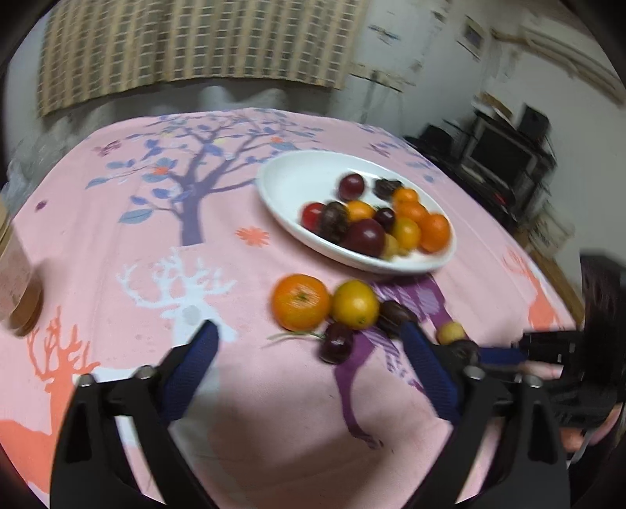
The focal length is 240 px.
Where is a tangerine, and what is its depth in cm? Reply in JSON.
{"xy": [301, 299], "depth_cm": 15.9}
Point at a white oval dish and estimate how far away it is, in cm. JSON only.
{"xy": [296, 179], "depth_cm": 31.8}
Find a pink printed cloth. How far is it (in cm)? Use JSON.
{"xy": [148, 235], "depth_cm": 20.0}
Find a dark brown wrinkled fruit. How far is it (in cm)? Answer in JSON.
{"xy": [392, 315], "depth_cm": 16.9}
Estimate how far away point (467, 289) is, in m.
0.242
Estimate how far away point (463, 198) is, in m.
0.426
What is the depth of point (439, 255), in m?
0.244
